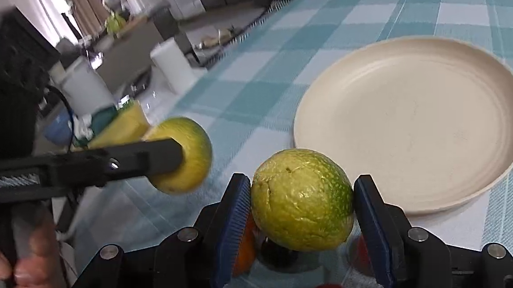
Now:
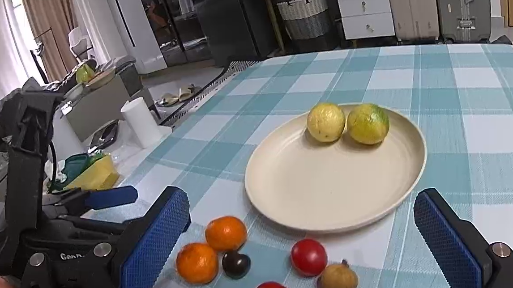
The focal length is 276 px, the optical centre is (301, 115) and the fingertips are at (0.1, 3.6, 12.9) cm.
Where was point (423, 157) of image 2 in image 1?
out of view
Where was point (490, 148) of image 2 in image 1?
out of view
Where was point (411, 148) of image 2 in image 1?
[503, 98]
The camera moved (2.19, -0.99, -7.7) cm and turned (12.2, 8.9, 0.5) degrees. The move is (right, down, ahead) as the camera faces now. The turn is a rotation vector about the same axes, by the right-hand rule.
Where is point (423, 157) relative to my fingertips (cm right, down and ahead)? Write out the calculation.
Match in image 1: out of view, so can't triangulate
Depth ≈ 25.6 cm
Right of the camera ≈ 12.2 cm
Down from the camera ≈ 4.2 cm
From the fingertips = (right, down, depth) − fingertips = (12.2, 4.2, 25.6) − (0.1, 3.6, 12.9) = (12.1, 0.6, 12.7) cm
Is that point where the fingertips would close? no
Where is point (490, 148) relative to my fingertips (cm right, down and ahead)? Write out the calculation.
Match in image 1: out of view, so can't triangulate
Depth ≈ 26.4 cm
Right of the camera ≈ 22.0 cm
Down from the camera ≈ 3.8 cm
From the fingertips = (right, down, depth) − fingertips = (22.0, 3.8, 26.4) − (0.1, 3.6, 12.9) = (21.9, 0.2, 13.5) cm
Is that point where the fingertips would close? no
